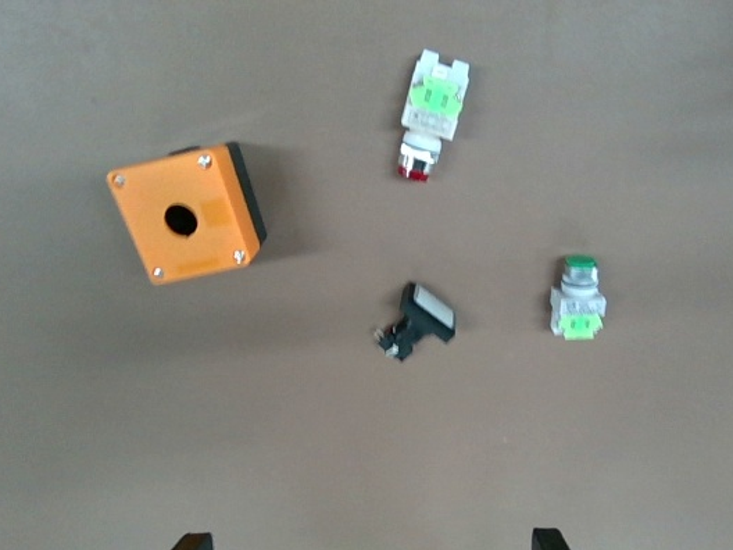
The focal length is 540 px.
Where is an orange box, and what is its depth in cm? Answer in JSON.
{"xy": [189, 207], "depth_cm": 35.2}
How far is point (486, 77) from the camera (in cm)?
37.8
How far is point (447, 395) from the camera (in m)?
0.494
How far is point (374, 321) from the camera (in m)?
0.459
